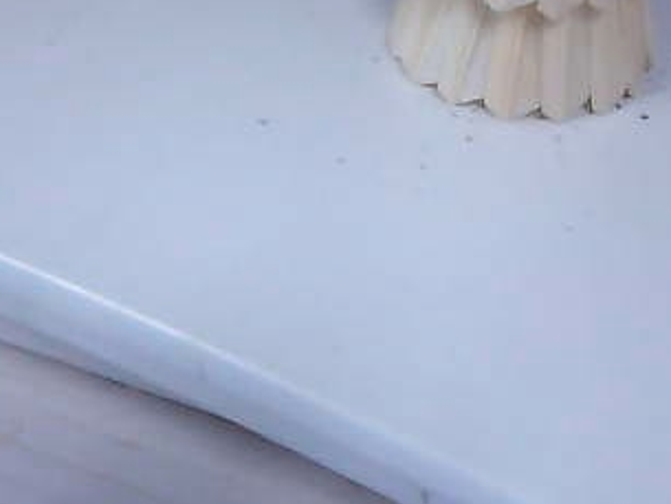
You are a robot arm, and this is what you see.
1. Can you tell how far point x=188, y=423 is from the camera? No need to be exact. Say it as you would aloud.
Nine inches.
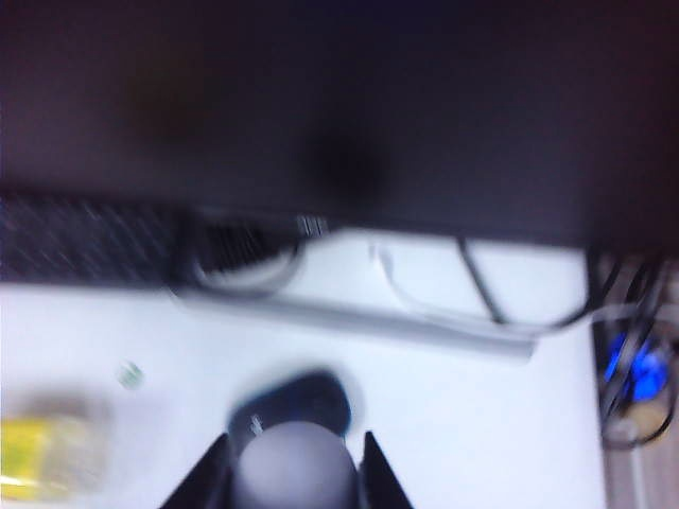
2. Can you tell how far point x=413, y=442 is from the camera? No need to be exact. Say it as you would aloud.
Fifteen inches.
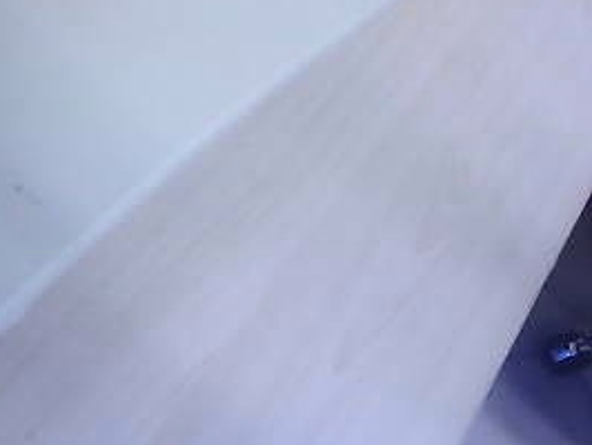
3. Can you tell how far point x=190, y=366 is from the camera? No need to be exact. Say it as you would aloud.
Fourteen inches.
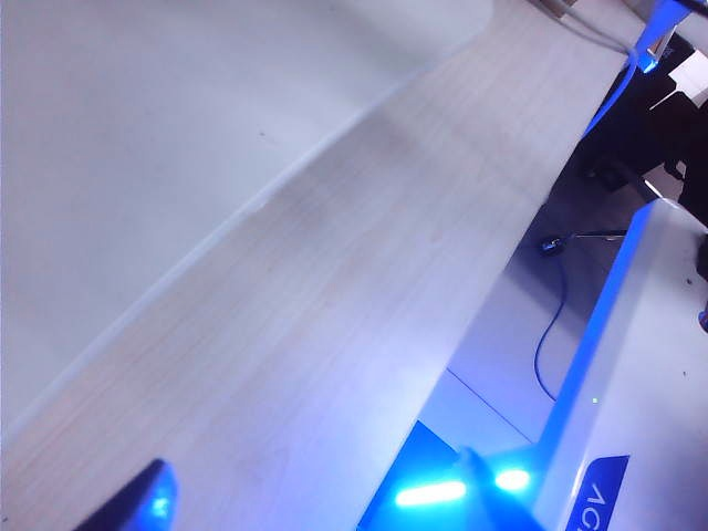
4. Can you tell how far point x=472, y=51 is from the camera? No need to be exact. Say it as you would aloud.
Eighteen inches.
